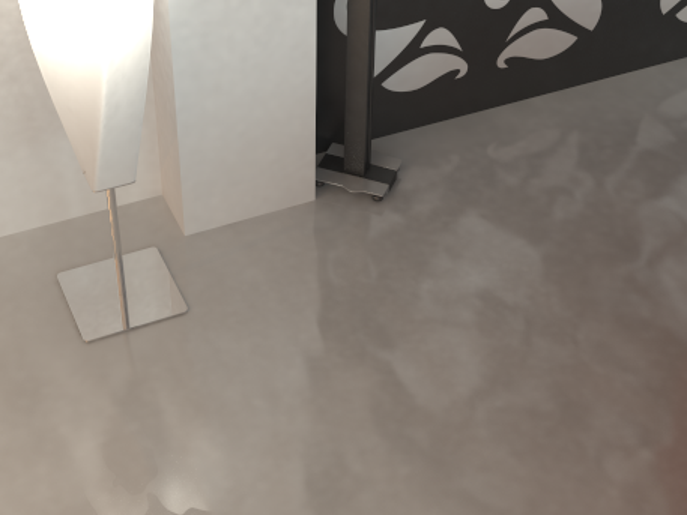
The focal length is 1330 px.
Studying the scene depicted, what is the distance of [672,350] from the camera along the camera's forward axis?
3.52 meters

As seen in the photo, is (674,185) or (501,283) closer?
(501,283)

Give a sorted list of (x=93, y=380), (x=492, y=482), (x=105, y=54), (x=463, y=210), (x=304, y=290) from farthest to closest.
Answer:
(x=463, y=210) → (x=304, y=290) → (x=93, y=380) → (x=492, y=482) → (x=105, y=54)

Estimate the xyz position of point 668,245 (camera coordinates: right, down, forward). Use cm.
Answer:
(94, -3, 383)

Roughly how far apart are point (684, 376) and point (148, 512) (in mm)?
1391

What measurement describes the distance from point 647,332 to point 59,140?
5.51 feet

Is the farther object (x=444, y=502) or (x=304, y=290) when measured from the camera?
(x=304, y=290)

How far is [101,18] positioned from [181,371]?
98 cm

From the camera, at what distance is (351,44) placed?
3682 millimetres

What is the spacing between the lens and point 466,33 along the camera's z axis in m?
4.07

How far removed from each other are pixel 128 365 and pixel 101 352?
9cm

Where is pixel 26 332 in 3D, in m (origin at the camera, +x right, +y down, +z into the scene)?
(-0.81, 0.19, 3.55)

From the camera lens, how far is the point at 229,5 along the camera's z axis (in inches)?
133

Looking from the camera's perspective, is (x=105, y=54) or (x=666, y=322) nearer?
(x=105, y=54)

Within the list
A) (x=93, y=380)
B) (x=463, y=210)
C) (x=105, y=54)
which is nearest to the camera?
(x=105, y=54)

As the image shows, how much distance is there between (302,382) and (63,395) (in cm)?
59

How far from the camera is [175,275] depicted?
3.71 metres

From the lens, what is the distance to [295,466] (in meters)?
3.23

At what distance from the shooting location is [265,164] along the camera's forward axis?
12.4ft

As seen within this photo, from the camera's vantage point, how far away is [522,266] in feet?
12.3

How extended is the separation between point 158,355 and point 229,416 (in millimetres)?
282

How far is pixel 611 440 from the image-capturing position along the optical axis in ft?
10.8

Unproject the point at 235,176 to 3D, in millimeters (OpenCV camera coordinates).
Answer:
(-302, -229, 3770)
